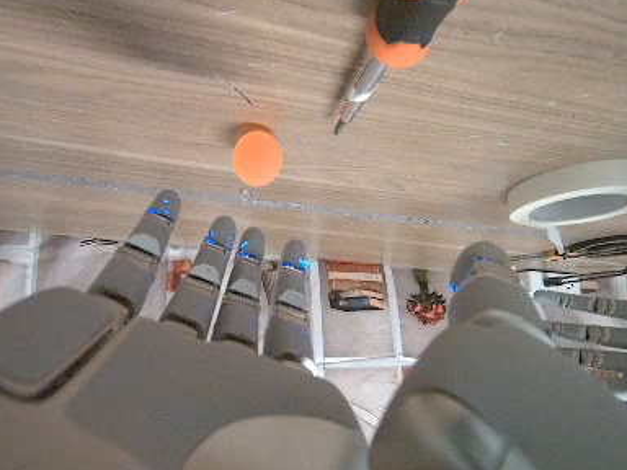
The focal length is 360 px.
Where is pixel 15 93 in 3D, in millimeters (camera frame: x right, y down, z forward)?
(-216, -95, 238)

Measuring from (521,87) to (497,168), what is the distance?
0.408 feet

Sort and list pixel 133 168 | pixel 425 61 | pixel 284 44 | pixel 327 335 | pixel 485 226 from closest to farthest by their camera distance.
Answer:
pixel 284 44 < pixel 425 61 < pixel 133 168 < pixel 485 226 < pixel 327 335

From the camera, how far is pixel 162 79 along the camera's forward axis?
236 millimetres

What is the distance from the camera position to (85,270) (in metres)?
0.588

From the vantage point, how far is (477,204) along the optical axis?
0.480 m

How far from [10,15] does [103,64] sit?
50mm

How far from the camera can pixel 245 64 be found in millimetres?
230

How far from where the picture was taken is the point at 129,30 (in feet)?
0.646

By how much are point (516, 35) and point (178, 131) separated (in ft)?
0.763

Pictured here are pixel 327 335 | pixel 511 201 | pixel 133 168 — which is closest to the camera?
pixel 133 168

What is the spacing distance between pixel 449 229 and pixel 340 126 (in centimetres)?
34.9

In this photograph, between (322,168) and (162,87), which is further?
(322,168)

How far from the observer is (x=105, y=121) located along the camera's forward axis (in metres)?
0.275

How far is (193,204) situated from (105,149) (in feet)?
0.483

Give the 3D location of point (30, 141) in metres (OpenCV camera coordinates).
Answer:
(-0.255, -0.079, 0.295)

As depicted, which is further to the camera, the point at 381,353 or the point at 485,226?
the point at 381,353

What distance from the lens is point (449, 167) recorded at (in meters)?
0.382

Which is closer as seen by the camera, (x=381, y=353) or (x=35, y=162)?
(x=35, y=162)

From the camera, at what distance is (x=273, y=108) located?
27.4cm

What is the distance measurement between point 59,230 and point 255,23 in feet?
1.747

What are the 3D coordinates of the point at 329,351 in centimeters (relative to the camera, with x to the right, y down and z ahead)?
(2.6, 21.1, 70.6)

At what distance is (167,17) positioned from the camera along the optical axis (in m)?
0.193
